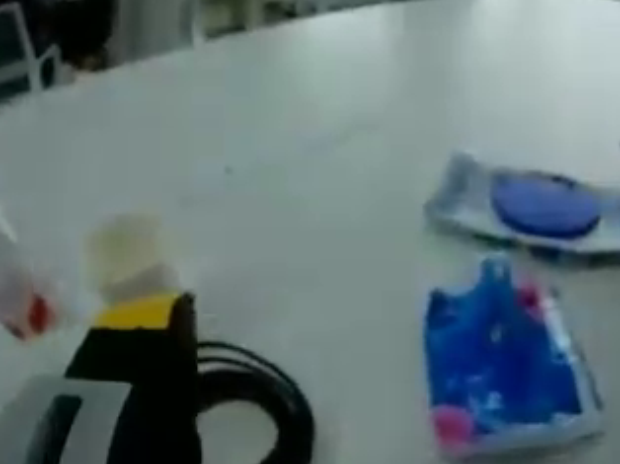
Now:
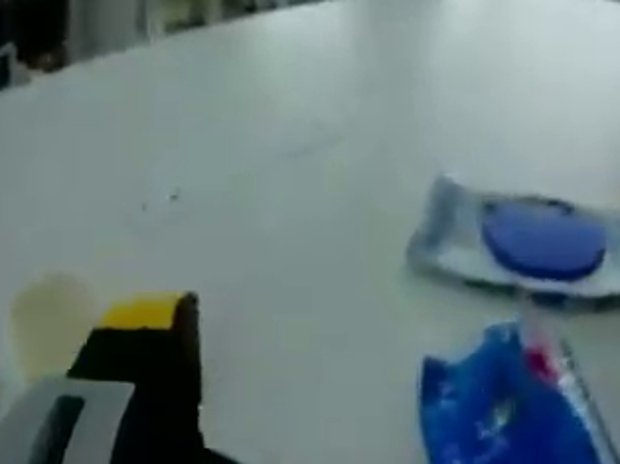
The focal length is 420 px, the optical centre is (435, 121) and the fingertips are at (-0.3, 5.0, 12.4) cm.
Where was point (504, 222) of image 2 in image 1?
[511, 191]
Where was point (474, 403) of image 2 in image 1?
[471, 328]
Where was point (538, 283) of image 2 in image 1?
[536, 239]
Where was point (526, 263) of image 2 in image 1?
[527, 223]
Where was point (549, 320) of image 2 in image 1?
[546, 272]
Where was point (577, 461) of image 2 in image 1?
[556, 384]
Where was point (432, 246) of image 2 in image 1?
[446, 207]
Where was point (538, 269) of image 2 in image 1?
[538, 228]
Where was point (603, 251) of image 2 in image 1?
[598, 218]
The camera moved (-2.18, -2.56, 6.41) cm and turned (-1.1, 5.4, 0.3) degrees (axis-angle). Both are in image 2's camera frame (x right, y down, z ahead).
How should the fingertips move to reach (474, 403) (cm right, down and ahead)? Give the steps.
Same point in image 1: (471, 328)
Lens distortion: too large to triangulate
Depth by eye ~ 19.7 cm
Right of the camera ~ 2.2 cm
Down from the camera ~ 15.9 cm
Offset = (right, down, depth) - fingertips = (2.2, 15.9, 19.7) - (-0.3, 5.0, 12.4) = (2.5, 10.9, 7.3) cm
Between the fingers? no
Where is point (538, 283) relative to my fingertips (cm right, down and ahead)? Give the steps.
Same point in image 1: (536, 239)
Lens distortion: too large to triangulate
Depth by eye ~ 28.8 cm
Right of the camera ~ 7.6 cm
Down from the camera ~ 12.0 cm
Offset = (right, down, depth) - fingertips = (7.6, 12.0, 28.8) - (-0.3, 5.0, 12.4) = (7.9, 7.0, 16.4) cm
Between the fingers? no
